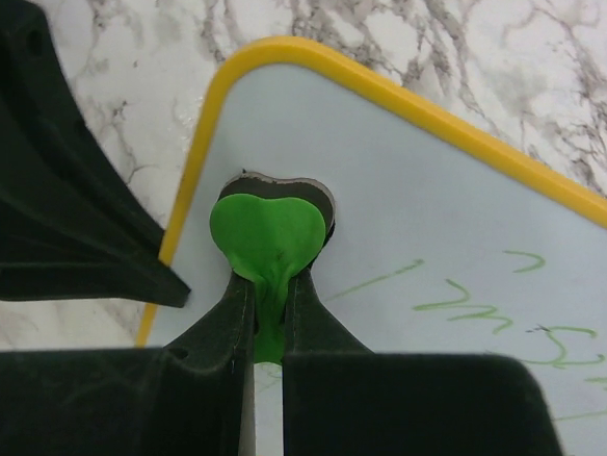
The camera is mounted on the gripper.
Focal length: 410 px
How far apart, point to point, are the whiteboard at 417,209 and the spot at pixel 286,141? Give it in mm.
The real-world distance between the whiteboard at 417,209 and the spot at pixel 286,141 is approximately 47 mm.

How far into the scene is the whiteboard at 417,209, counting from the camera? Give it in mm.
Relative to the camera, the whiteboard at 417,209 sits at a depth of 130 mm.

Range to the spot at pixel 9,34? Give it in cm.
Relative to the camera, the spot at pixel 9,34 sits at a depth of 10.9 cm.

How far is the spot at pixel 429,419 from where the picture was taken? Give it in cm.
The spot at pixel 429,419 appears at a camera distance of 2.9 cm.

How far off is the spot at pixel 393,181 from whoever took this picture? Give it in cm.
The spot at pixel 393,181 sits 12.5 cm from the camera.

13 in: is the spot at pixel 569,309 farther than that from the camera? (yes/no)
No.

